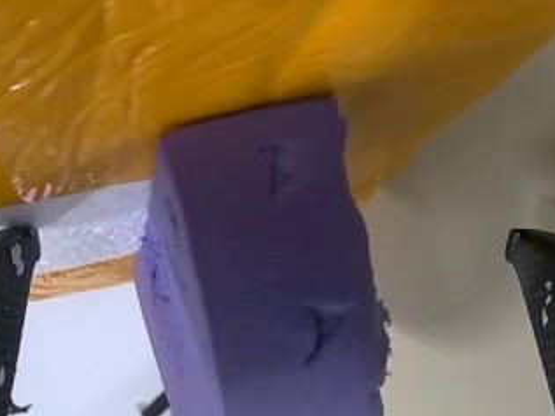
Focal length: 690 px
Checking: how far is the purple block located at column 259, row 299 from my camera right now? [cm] 8.1
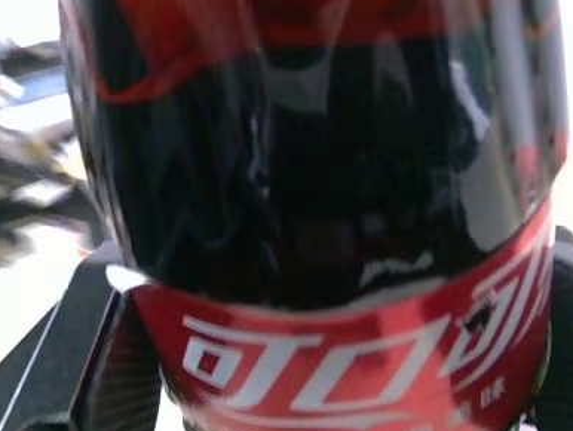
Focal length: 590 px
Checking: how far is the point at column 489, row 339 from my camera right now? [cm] 6.3
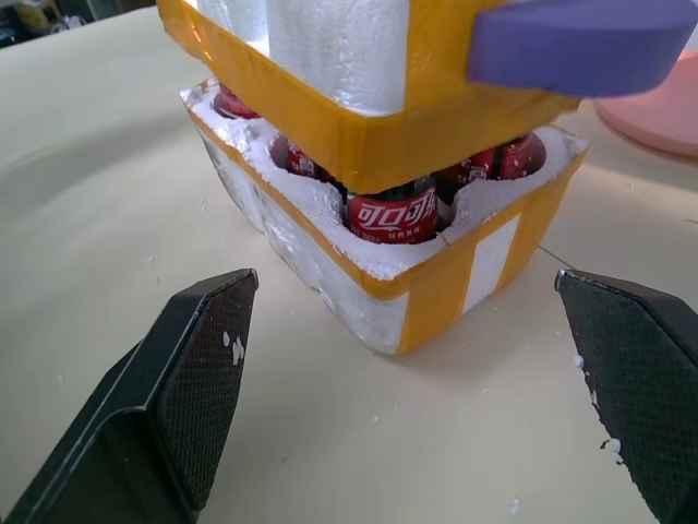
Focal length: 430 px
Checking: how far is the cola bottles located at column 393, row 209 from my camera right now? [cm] 20.5
